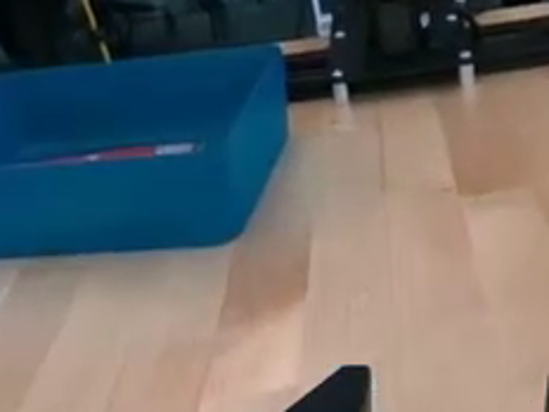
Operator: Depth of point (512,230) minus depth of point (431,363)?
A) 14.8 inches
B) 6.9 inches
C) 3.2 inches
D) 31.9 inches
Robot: C)
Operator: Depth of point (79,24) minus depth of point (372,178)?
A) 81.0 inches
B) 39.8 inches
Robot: A)
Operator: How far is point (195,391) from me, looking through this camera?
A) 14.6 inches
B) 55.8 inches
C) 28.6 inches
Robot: A)
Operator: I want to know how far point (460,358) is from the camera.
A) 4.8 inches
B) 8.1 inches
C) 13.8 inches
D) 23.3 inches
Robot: C)
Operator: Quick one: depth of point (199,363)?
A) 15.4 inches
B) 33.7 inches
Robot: A)
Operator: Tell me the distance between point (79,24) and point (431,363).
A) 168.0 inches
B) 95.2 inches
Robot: B)
